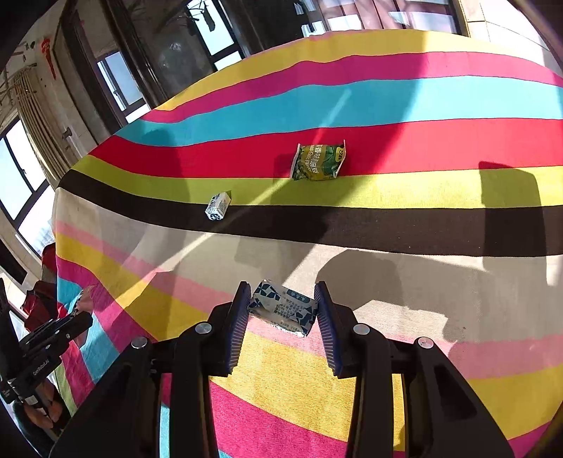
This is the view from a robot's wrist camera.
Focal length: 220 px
lens-to-green snack bag distance - 215 mm
viewer distance to the white-and-blue snack packet near <283, 310> - 107 mm
the spot at pixel <158, 229> ↔ the spot at pixel <290, 299> distance - 259 mm
the spot at pixel <333, 66> / the striped cloth near <422, 229> distance - 228 mm
small white-and-blue packet in frame - yes
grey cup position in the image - grey cup not visible
foreground pick, the spot at pixel <307, 222> vs the spot at pixel <278, 133> - the spot at pixel <307, 222>
